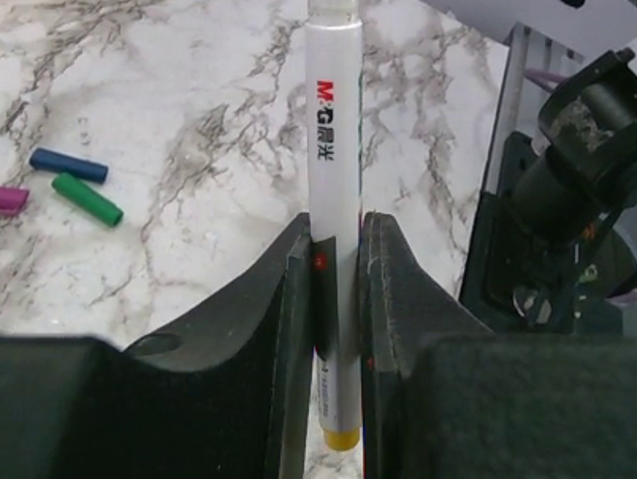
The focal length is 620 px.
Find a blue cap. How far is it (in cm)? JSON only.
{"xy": [46, 159], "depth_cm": 35.5}
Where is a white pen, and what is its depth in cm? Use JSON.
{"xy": [331, 27], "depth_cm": 10.2}
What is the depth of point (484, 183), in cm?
51.4
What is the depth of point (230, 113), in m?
0.453
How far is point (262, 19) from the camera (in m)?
0.545
